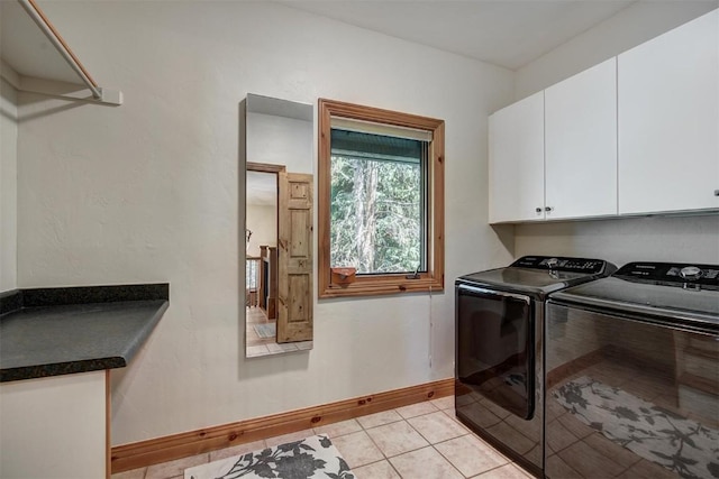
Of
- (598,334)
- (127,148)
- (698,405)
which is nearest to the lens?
(698,405)

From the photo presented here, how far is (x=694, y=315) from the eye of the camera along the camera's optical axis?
112 cm

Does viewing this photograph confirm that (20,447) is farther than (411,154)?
No

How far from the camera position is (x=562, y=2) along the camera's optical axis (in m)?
1.94

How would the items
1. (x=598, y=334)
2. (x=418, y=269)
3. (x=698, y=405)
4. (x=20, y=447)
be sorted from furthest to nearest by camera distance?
(x=418, y=269), (x=598, y=334), (x=698, y=405), (x=20, y=447)

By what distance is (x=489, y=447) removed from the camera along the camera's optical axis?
1.86 meters

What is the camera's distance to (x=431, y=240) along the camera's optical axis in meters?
2.43

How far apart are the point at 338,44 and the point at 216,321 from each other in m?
1.91

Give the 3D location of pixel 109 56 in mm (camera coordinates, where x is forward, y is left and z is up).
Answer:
(1625, 1271, 931)

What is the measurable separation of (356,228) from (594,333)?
1.50m

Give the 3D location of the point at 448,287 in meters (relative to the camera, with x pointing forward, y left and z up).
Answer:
(2.47, -0.69, -0.37)

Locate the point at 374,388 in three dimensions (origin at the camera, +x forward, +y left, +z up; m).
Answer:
(2.23, -0.11, -1.04)

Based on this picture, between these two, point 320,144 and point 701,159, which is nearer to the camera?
point 701,159

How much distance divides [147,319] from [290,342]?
34.1 inches

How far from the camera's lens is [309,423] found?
2.02 m

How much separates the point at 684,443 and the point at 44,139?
2.92m

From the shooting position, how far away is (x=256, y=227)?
189 cm

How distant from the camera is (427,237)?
247 centimetres

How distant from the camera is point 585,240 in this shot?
7.24 ft

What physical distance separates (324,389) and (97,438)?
53.5 inches

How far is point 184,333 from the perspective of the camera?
1.76m

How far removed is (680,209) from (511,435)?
141 centimetres

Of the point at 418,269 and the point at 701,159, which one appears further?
the point at 418,269
